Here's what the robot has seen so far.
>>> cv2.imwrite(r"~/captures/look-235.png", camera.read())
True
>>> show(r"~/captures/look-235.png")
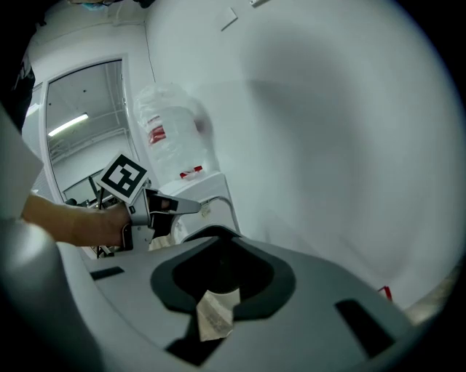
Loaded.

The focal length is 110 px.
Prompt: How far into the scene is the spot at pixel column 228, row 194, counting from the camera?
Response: About 56 cm.

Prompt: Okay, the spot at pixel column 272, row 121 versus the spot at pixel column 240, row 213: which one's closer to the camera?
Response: The spot at pixel column 272, row 121.

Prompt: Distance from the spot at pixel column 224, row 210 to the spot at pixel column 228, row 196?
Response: About 8 cm.

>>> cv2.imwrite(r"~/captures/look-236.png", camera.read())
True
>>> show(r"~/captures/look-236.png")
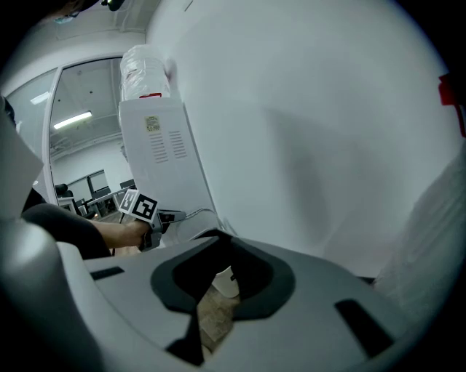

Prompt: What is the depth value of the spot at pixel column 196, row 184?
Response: About 47 cm.

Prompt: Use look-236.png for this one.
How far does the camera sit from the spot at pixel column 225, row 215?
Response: About 48 cm.

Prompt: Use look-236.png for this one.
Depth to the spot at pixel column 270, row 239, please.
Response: About 34 cm.

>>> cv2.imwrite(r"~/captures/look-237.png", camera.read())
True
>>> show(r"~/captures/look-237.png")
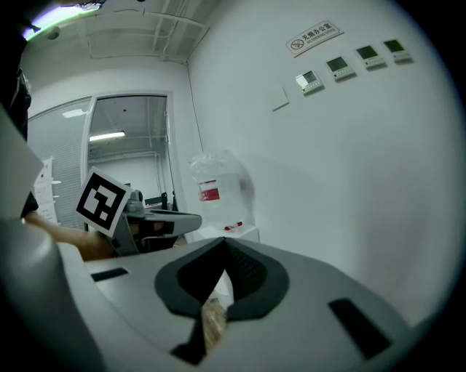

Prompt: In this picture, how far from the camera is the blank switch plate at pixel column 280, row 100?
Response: About 36 cm.

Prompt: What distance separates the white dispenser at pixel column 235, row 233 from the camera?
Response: About 54 cm.

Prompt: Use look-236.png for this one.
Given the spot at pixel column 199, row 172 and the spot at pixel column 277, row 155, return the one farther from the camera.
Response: The spot at pixel column 199, row 172.

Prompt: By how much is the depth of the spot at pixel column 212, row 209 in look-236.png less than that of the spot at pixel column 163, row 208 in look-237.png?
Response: 250 cm.

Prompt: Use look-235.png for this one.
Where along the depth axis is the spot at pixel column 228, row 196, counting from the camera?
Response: About 57 cm.

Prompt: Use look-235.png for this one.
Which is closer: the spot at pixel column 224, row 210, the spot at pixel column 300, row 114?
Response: The spot at pixel column 300, row 114.

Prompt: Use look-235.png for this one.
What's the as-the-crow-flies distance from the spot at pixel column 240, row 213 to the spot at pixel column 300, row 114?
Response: About 51 cm.

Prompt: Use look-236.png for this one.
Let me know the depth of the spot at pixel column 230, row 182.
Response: About 38 cm.

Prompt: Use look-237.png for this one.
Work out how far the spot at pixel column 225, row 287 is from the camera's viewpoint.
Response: About 53 cm.

